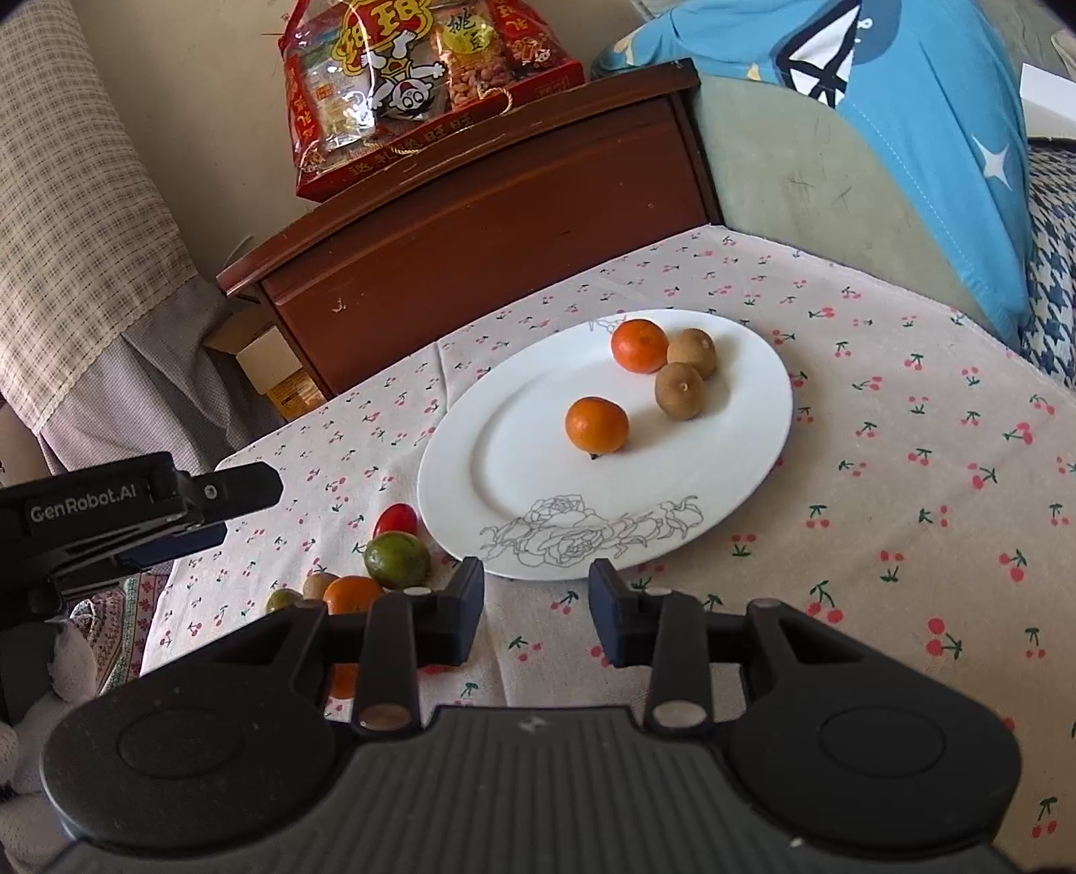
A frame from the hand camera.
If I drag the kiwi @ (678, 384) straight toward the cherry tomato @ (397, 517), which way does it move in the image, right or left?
Left
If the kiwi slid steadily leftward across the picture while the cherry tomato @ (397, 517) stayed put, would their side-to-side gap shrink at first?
Yes
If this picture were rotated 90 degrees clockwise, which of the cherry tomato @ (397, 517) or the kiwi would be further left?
The cherry tomato
